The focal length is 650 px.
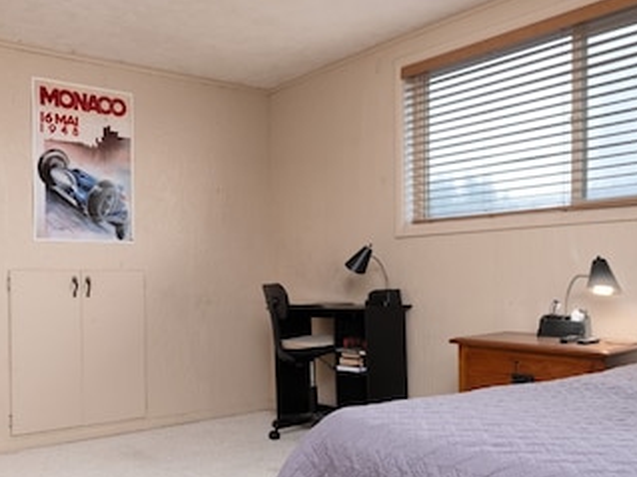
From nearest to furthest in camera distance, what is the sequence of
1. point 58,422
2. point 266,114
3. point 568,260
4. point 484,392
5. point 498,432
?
point 498,432
point 484,392
point 568,260
point 58,422
point 266,114

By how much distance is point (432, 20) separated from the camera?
3816 mm

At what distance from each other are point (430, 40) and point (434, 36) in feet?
0.10

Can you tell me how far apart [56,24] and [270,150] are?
1.91m

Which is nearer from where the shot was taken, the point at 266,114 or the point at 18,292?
the point at 18,292

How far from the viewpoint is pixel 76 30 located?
12.1 feet

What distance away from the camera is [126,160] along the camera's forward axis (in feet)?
13.9

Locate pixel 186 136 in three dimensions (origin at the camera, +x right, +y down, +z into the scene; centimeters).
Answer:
(-93, -71, 456)

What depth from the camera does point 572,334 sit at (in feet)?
9.69

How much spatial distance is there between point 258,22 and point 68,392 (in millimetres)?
2485

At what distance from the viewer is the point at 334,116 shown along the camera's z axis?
4.50 m

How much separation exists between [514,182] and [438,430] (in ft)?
8.08

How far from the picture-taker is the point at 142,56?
164 inches

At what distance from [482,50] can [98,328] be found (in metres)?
2.78

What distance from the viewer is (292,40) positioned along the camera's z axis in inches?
159

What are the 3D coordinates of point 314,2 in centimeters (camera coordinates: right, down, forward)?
(-3, -122, 350)

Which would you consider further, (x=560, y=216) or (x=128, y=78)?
(x=128, y=78)

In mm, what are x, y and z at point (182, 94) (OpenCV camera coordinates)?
(-959, -1003, 4565)

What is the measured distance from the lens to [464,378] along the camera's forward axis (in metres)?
3.15

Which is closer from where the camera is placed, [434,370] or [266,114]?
[434,370]

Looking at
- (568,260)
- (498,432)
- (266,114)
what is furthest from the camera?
(266,114)

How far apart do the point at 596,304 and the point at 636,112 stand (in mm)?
865

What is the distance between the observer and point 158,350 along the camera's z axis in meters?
4.34
